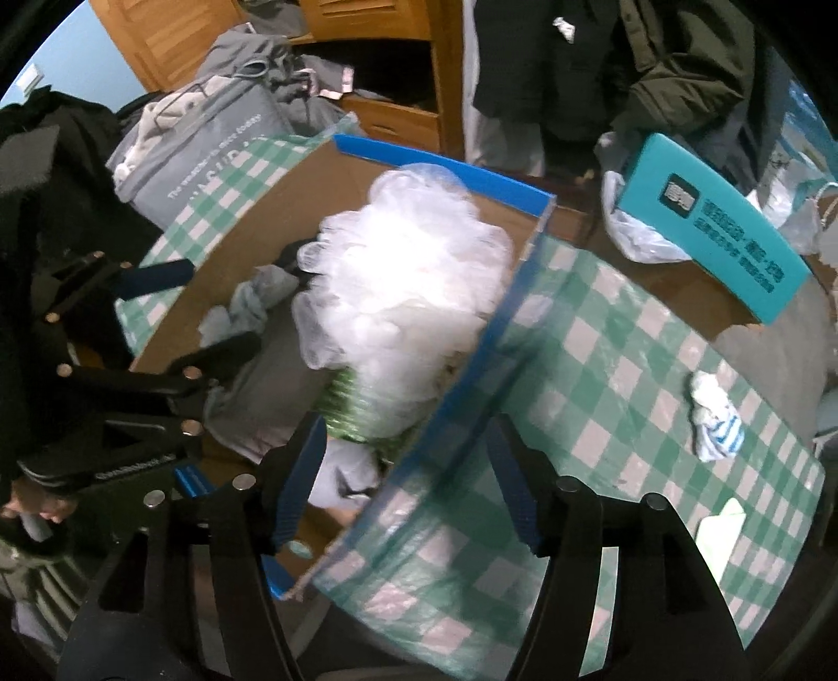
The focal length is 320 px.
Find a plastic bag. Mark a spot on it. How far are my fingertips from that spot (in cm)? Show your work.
Where the fingertips would meet: pixel (408, 428), depth ≈ 12.9 cm
Plastic bag: pixel (408, 287), depth ≈ 17.8 cm
Ahead = object depth - fingertip depth = 17.8 - 12.9 = 4.9 cm
Right of the fingertips ≈ 0.0 cm
Down from the fingertips ≈ -6.5 cm
Straight-line distance = sqrt(ahead^2 + right^2 + down^2) = sqrt(4.9^2 + 0.0^2 + (-6.5)^2) = 8.1 cm
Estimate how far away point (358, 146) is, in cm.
26.4
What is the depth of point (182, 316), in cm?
23.4
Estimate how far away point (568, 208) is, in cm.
55.2
